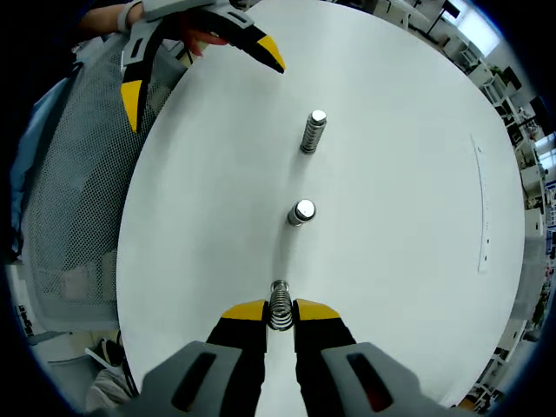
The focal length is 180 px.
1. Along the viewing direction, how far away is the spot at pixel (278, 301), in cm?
Maybe 11.5 centimetres.
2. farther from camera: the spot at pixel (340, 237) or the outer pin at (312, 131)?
Looks like the spot at pixel (340, 237).
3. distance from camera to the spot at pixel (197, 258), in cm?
The spot at pixel (197, 258) sits about 17.1 centimetres away.
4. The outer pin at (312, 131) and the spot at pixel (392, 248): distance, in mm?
Around 149 millimetres.
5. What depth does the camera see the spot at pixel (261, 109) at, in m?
0.192 metres, roughly.
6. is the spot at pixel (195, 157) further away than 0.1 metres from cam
yes
